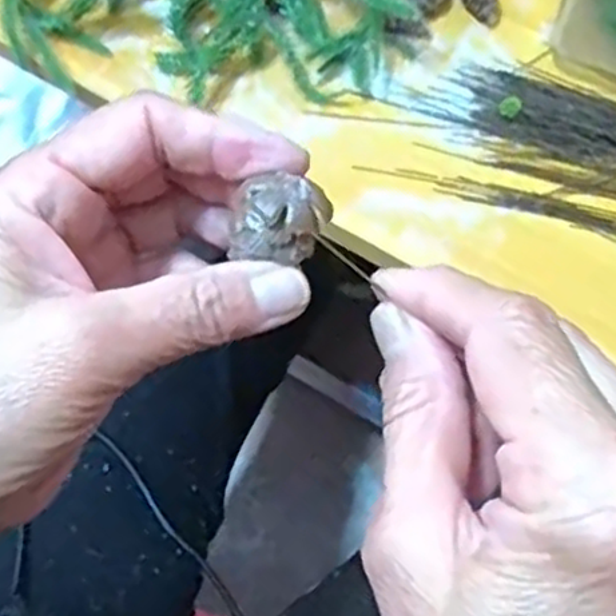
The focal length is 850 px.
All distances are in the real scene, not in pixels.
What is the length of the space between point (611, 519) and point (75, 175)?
14.2cm

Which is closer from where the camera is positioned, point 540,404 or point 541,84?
point 540,404

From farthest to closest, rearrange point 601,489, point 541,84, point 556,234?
point 541,84
point 556,234
point 601,489

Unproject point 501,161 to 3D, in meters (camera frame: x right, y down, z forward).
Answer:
(0.112, -0.085, 0.494)

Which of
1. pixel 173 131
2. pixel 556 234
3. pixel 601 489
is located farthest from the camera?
pixel 556 234

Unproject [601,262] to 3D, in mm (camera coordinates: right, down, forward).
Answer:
(159, -25, 464)

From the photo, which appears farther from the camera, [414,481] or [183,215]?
[183,215]

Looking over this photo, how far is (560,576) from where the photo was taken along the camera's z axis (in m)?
0.16

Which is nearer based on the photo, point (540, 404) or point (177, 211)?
point (540, 404)

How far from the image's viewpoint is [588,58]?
21.31 inches

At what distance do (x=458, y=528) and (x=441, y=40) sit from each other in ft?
1.39

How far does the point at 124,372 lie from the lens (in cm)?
19.6

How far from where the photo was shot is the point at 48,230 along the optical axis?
0.662 ft

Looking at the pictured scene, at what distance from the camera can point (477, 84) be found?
0.52m

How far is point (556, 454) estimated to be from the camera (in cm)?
15.9

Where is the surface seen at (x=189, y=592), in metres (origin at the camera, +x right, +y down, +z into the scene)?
(-0.067, 0.161, 0.480)

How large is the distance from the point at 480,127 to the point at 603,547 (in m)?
0.38

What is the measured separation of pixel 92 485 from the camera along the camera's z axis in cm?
45.2

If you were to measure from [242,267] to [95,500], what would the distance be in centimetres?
28.0

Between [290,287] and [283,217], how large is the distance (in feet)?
0.06

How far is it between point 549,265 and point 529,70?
14.7cm

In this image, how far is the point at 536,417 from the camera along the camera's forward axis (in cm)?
16.4

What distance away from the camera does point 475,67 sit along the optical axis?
20.90 inches
